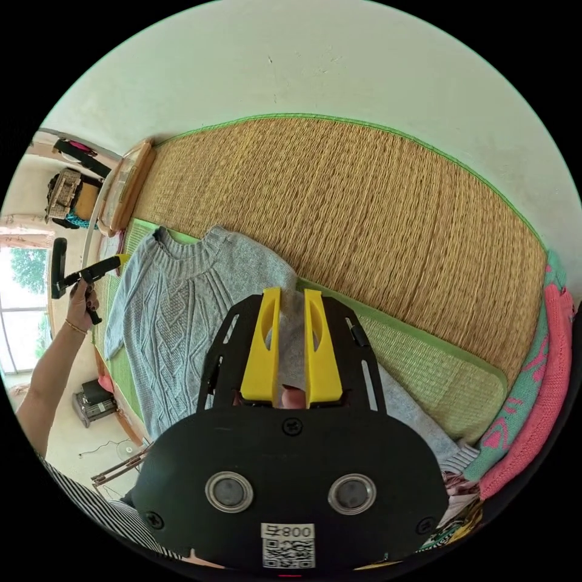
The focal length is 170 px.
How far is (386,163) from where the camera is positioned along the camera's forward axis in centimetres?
19.2

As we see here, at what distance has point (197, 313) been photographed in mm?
288

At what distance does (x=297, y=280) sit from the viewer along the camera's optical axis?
239mm

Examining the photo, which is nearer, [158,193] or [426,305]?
[426,305]

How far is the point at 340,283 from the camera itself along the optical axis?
0.746 feet

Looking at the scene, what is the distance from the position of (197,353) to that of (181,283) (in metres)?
0.141

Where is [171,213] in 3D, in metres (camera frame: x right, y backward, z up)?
(-0.300, -0.327, 0.203)

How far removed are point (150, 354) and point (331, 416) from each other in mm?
487

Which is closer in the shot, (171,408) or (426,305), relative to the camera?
(426,305)

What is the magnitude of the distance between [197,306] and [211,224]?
15.6 centimetres

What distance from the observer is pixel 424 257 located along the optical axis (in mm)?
191

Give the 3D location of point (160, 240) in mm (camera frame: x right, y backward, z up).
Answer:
(-313, -317, 130)

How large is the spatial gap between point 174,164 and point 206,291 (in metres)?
0.418

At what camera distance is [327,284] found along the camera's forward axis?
0.233 meters

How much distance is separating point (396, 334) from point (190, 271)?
0.361m

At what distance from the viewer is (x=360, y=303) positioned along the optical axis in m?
0.219

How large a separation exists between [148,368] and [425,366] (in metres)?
0.611

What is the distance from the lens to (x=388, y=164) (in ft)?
0.627

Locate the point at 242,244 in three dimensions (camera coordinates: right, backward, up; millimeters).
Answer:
(-81, -252, 81)

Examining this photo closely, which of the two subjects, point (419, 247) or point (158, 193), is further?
point (158, 193)

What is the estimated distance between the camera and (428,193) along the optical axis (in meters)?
0.179
